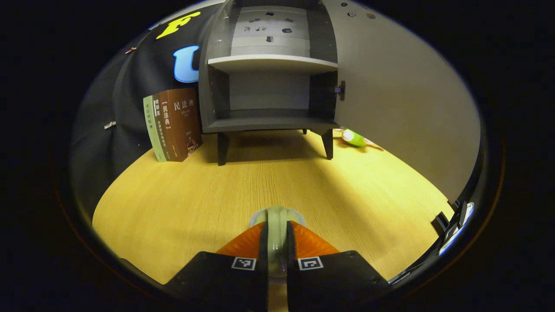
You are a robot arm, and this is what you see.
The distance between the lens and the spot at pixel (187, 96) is 14.5in.
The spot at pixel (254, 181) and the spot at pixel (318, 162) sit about 7.7in from each other.
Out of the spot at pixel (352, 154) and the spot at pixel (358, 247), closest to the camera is the spot at pixel (358, 247).
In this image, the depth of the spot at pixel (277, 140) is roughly 21.0in.
